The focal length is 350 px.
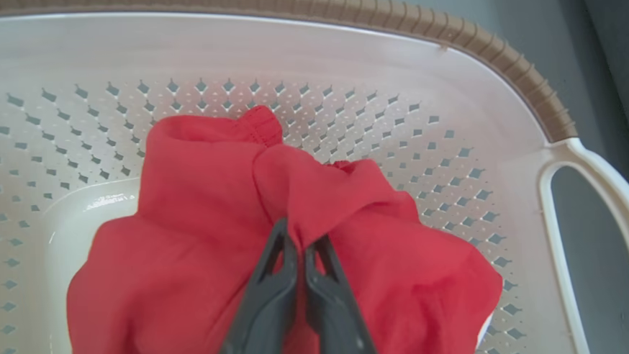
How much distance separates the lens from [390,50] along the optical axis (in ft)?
0.588

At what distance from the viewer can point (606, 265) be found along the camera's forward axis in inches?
14.07

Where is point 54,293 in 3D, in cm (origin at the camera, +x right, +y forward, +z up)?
(-16.2, 20.0, -7.2)

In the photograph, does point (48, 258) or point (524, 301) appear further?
point (48, 258)

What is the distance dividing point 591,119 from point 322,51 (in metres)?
0.367

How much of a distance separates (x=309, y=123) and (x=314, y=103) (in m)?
0.017

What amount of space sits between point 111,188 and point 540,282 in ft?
0.840

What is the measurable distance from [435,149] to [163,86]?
15.3cm

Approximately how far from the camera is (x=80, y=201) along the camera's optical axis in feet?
0.719

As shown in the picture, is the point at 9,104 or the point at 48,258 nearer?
the point at 9,104

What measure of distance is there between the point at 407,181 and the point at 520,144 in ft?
0.235

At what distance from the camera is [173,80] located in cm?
17.3

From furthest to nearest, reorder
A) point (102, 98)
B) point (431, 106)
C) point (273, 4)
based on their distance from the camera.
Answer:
1. point (431, 106)
2. point (102, 98)
3. point (273, 4)

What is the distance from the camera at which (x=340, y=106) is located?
0.215 metres

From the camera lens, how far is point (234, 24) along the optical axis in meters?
0.153

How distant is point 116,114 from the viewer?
0.182 meters

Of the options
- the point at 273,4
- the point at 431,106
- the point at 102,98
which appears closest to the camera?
the point at 273,4

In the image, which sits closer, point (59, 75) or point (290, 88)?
point (59, 75)

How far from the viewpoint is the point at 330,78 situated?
0.637 ft

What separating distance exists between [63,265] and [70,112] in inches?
4.03

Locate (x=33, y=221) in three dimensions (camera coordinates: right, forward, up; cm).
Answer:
(-17.4, 20.2, -2.7)

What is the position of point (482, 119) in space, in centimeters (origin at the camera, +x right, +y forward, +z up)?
(8.5, 18.5, 2.9)

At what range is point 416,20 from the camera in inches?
6.43
